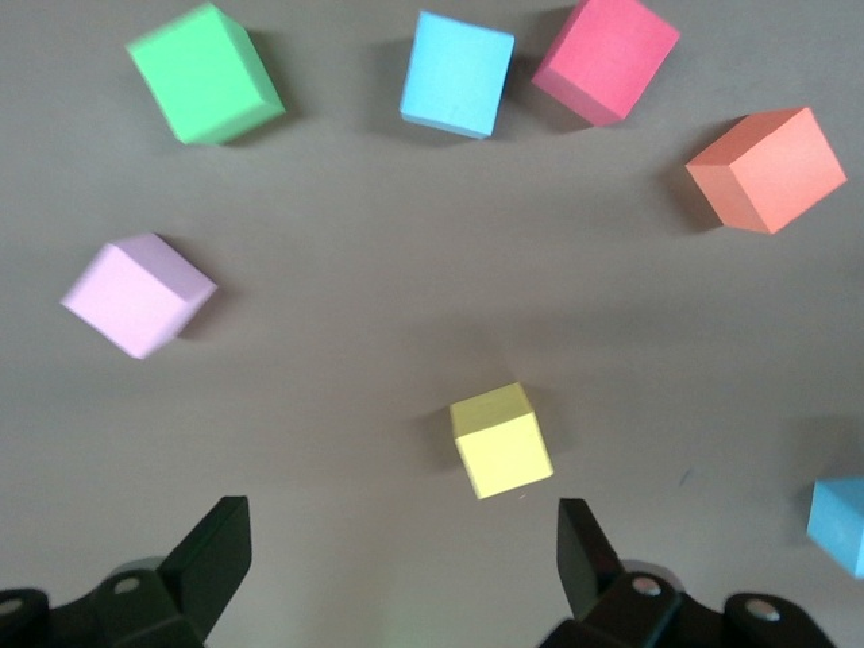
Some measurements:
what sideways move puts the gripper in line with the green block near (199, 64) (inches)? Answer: 5.4 in to the left
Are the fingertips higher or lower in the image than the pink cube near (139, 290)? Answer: Lower
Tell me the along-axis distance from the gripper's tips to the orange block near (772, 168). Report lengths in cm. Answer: 20.2 cm
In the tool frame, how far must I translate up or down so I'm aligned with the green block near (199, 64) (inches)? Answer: 8.4 in up
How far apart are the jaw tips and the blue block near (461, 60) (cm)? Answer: 28.4 cm
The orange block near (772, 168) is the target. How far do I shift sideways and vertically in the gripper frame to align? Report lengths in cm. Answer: 23.8 cm to the right; 15.5 cm up
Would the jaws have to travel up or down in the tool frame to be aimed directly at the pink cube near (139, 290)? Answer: Up
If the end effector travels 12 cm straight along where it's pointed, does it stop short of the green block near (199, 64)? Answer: Yes
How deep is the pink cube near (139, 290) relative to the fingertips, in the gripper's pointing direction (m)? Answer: 0.206 m
